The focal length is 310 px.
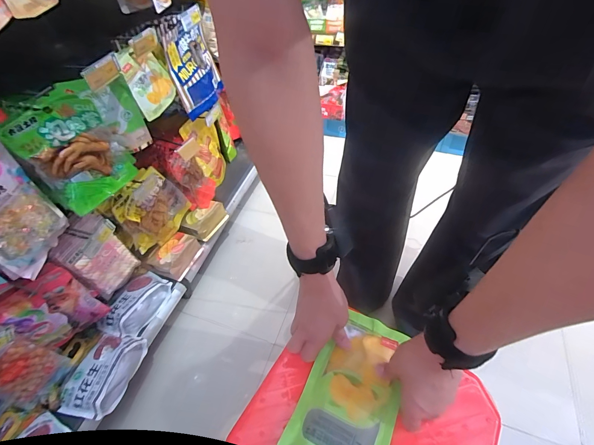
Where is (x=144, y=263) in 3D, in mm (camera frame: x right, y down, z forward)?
(-503, 136, 1011)

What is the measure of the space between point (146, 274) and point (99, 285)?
0.580 feet

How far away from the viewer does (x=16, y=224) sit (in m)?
0.60

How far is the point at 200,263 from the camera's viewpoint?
1.07m

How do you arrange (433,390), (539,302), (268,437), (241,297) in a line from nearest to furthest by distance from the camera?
1. (539,302)
2. (433,390)
3. (268,437)
4. (241,297)

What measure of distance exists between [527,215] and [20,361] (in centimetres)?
101.6

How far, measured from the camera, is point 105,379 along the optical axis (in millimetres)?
755

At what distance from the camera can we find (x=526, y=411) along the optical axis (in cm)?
88.5

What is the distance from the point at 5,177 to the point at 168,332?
63.8cm

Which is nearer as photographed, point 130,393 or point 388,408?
point 388,408

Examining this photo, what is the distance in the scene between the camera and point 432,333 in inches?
11.47

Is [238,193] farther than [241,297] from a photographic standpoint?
Yes

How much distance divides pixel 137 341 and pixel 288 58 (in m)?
0.87

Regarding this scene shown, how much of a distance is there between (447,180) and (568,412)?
707 millimetres

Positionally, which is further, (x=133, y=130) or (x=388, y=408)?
(x=133, y=130)

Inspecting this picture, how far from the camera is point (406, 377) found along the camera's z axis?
1.143 feet

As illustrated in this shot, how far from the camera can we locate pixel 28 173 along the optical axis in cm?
63.1

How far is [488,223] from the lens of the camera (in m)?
0.52

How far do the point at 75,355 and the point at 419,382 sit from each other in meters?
0.93

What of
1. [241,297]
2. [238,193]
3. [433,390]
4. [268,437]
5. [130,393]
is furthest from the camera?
[238,193]

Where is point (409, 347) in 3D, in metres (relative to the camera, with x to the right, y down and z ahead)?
(0.121, 0.135, 0.331)

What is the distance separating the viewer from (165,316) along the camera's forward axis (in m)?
0.96

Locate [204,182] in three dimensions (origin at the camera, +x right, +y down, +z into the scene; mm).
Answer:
(-343, -149, 1135)
